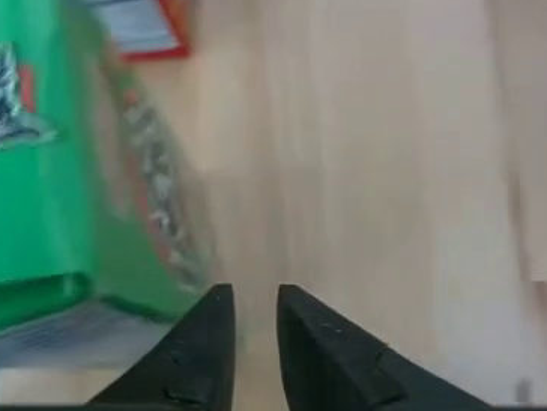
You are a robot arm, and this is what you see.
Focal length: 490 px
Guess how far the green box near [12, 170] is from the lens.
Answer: about 7.2 centimetres
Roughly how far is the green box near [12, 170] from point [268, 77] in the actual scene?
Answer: about 15.5 centimetres
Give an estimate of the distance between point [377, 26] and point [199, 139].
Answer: about 9.0 centimetres
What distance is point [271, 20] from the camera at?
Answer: about 22.3 centimetres
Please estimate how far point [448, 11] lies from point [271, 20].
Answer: about 7.4 centimetres
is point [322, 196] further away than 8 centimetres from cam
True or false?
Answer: true
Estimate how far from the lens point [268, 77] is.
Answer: about 21.4 centimetres
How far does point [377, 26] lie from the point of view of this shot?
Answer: about 21.6 centimetres
